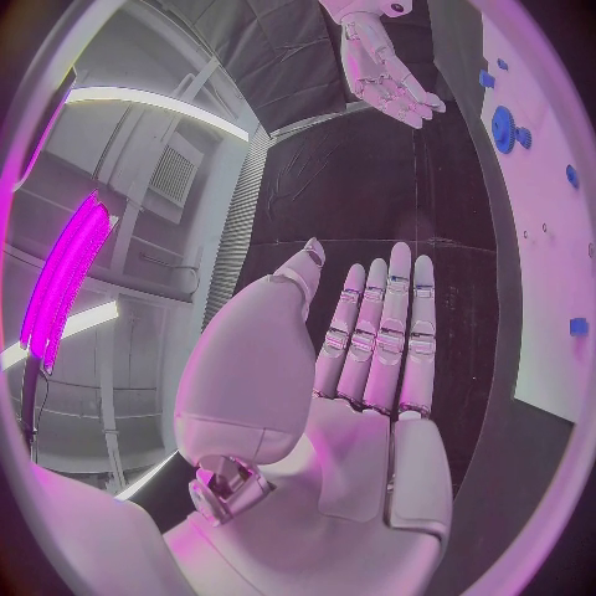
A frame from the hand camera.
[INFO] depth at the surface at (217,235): 140 cm
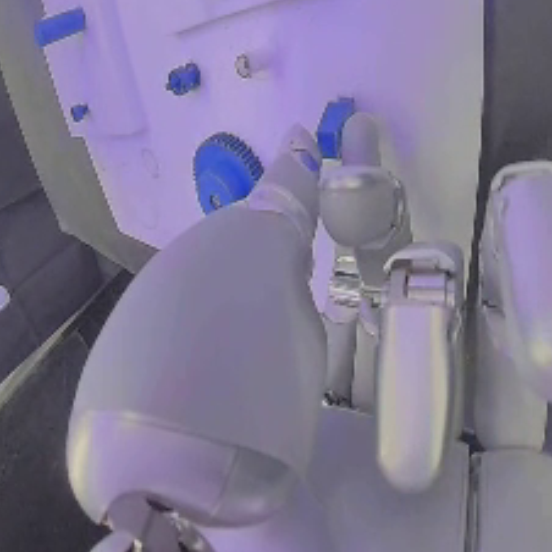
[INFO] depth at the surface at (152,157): 27 cm
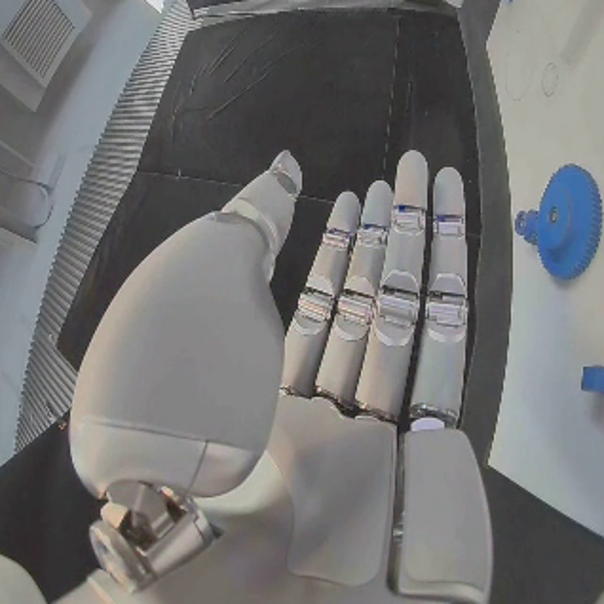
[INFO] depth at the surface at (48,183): 96 cm
